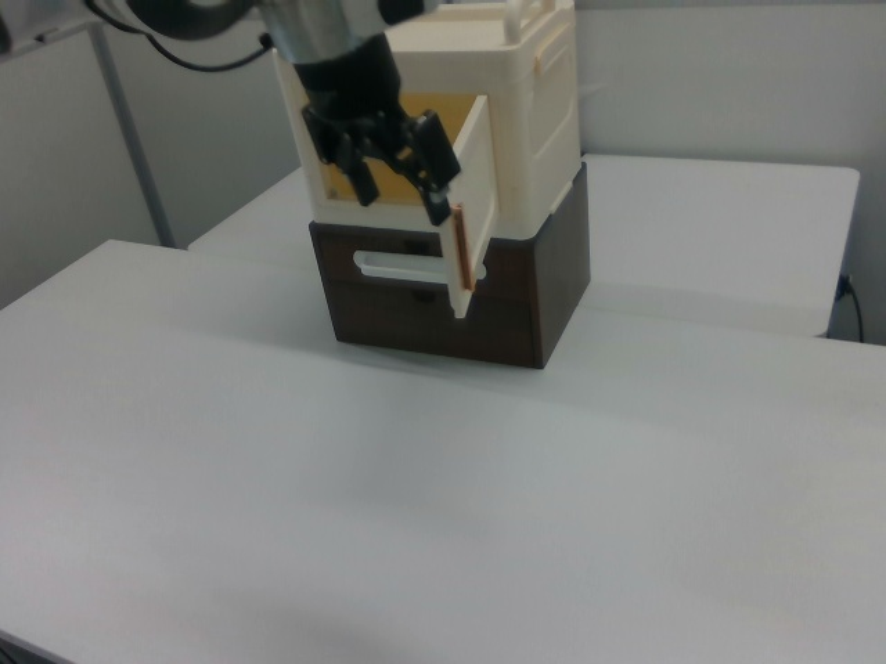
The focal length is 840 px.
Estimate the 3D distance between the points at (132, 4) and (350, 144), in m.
0.224
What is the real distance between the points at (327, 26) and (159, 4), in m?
0.123
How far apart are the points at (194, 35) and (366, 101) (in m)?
0.145
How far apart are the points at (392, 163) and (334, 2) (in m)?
0.139
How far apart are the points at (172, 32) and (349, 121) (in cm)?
15.8
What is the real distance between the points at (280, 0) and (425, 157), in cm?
15.4
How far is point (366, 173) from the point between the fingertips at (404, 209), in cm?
5.1
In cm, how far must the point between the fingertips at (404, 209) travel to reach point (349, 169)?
6.0
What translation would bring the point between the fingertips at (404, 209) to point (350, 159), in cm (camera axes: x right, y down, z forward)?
-4.6, -4.0, -2.3
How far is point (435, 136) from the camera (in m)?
0.654
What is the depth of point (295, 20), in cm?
58.8
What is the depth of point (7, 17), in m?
0.557
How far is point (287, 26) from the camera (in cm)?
59.4
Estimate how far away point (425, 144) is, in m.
0.648
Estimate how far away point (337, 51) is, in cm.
60.5
